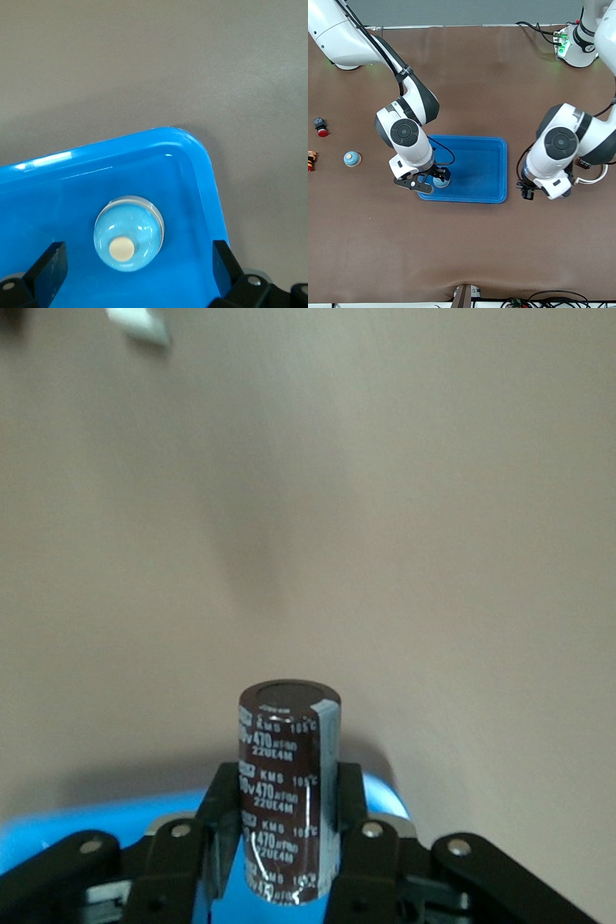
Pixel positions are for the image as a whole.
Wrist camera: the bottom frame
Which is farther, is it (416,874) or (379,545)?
(379,545)

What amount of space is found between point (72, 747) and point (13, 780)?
0.158ft

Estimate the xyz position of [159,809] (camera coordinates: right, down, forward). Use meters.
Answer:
(-0.087, 0.113, 0.291)

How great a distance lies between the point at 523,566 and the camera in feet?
0.96

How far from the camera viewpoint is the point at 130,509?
11.80 inches

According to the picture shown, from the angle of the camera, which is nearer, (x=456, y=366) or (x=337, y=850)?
(x=337, y=850)

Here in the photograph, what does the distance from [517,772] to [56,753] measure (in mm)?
297

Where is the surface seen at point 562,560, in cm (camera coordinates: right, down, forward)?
(15.1, -3.3, 29.1)

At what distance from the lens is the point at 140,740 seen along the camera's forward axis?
1.053ft

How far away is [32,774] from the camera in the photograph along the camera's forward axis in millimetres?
329

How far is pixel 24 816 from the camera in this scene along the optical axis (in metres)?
0.33

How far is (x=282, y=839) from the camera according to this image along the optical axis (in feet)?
0.45

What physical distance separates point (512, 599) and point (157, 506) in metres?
0.22

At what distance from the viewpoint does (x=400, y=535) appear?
0.29 meters

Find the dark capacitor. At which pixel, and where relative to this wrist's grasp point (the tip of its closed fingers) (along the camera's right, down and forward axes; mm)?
(285, 789), offset (0, -17, -28)

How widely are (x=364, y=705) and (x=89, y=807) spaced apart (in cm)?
19.5

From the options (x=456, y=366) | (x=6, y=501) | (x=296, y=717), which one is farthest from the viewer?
(x=6, y=501)

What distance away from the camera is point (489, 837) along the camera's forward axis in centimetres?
31.9
